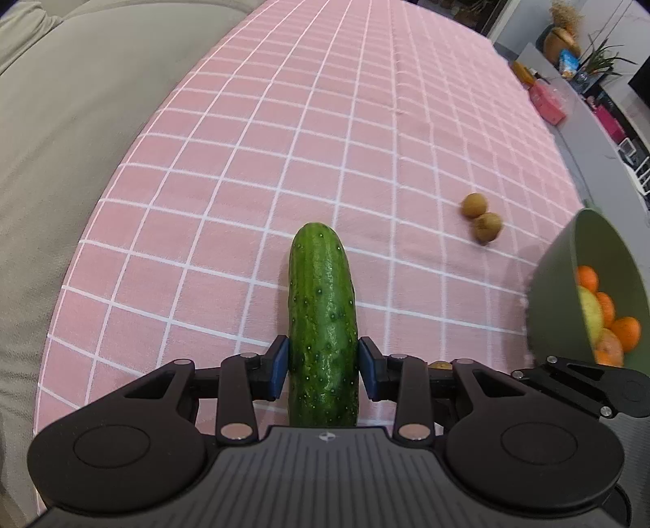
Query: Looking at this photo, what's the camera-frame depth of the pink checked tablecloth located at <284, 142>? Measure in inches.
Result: 10.1 inches
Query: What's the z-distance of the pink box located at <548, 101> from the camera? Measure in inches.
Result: 52.1 inches
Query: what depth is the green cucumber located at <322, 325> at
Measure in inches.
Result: 5.7 inches
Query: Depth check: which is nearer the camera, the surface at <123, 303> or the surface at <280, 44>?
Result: The surface at <123, 303>
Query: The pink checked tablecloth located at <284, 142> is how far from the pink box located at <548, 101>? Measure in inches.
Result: 80.7 inches
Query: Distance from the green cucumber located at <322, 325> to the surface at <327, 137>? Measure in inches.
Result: 7.8 inches
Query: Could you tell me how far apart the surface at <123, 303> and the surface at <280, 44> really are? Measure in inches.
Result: 15.2 inches
